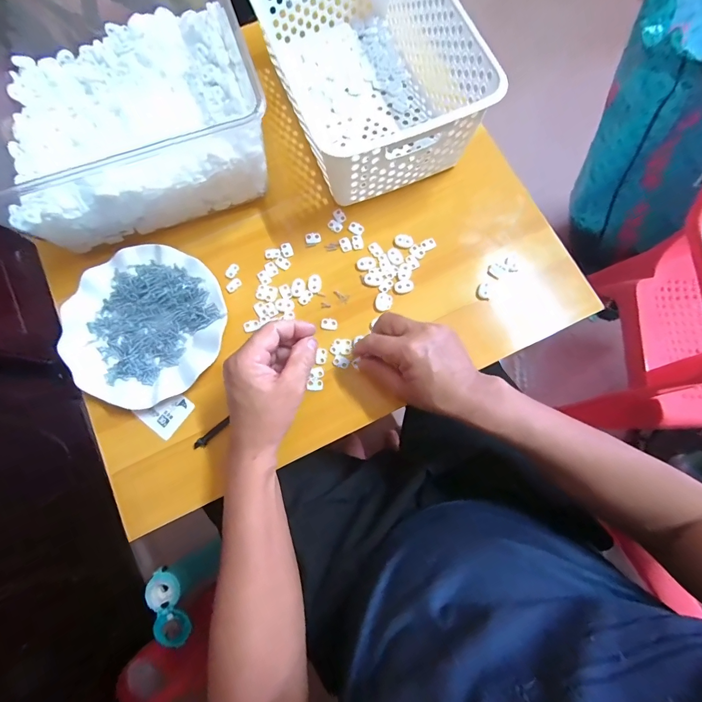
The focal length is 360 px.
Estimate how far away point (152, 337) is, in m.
0.412
